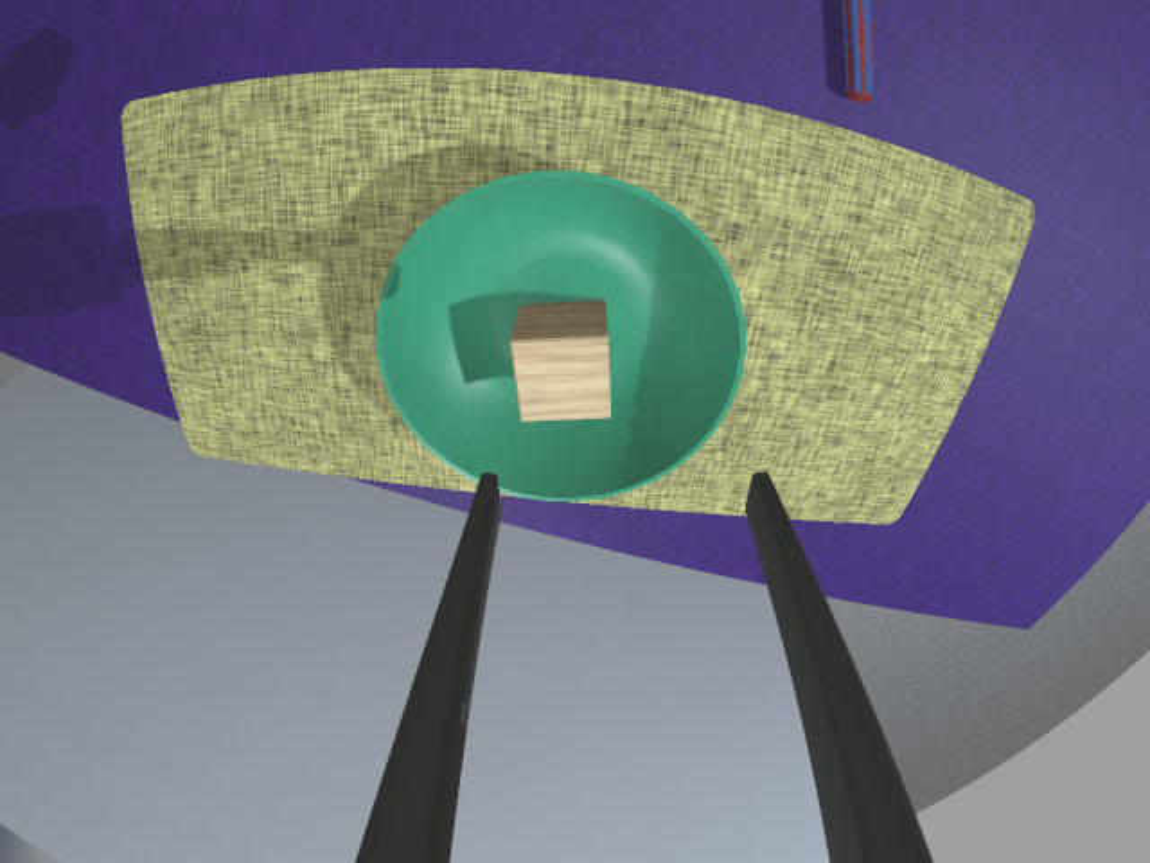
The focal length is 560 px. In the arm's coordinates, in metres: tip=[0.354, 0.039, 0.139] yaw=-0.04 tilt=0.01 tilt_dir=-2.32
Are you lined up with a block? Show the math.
Block: at (561, 360)
Where the gripper would land: (607, 276)
Gap right in the picture ≈ -0.022 m
Gap up in the picture ≈ -0.025 m
Picture right, in the arm's axes = (cos(yaw), sin(yaw)) = (cos(-0.04), sin(-0.04)) = (0.999, -0.040)
Picture up, in the arm's axes = (-sin(yaw), cos(yaw)) = (0.040, 0.999)
Move = gap right · picture right + gap up · picture up = -0.022 · (0.999, -0.040) + (-0.025) · (0.040, 0.999) = (-0.023, -0.024) m
Goal = tip + move = (0.354, 0.039) + (-0.023, -0.024) = (0.331, 0.015) m
Length of the move = √((-0.023)² + (-0.024)²) = 0.033 m
Lined up (within 0.02 m)? 0.033 ≥ 0.02, so no
